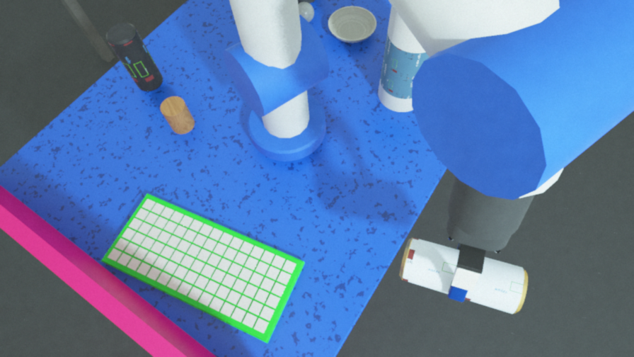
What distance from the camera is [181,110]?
71.7 centimetres

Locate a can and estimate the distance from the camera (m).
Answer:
[440,267], 0.457 m

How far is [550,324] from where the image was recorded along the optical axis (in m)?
1.463

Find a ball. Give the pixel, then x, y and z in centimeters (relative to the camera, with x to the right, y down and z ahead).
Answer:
[306,10], at (-2.3, -35.3, 84.8)

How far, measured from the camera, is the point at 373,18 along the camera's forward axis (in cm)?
85.1

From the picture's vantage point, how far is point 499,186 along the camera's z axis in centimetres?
27.1

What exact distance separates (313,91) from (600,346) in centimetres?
141.7

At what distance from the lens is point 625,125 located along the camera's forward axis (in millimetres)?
1829

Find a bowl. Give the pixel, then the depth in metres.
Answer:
(352, 24), 0.872 metres

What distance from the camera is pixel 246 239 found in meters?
0.651

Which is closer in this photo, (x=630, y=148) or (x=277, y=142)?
(x=277, y=142)

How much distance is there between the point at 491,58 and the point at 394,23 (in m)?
0.422

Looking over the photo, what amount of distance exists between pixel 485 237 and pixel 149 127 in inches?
25.42

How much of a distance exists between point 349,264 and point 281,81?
0.991 ft

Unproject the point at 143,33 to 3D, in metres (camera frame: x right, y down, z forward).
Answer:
(-0.952, -0.793, 2.200)

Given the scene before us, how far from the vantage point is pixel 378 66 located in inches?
32.35

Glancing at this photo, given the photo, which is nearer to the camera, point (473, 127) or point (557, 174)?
point (473, 127)

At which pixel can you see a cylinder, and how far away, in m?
(177, 115), 0.715 m

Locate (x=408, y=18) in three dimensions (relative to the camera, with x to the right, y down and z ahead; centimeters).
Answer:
(6.2, -10.8, 27.1)

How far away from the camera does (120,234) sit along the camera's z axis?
0.663m

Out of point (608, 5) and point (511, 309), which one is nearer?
point (608, 5)
